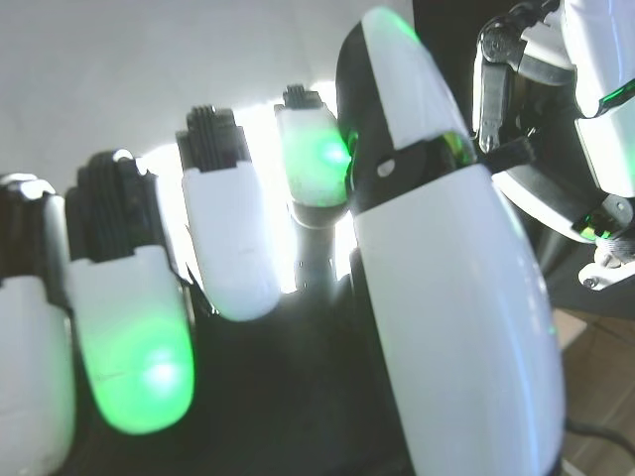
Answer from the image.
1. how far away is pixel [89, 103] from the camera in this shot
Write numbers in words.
Twenty-eight centimetres
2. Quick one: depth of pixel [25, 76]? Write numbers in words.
Twenty-five centimetres
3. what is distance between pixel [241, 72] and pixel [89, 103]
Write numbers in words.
Fifteen centimetres
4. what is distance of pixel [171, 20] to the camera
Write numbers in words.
Twenty-eight centimetres
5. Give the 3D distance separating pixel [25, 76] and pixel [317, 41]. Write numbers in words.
Twenty-nine centimetres
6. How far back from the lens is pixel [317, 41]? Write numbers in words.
Thirty-six centimetres
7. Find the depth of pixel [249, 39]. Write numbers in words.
Thirty-two centimetres
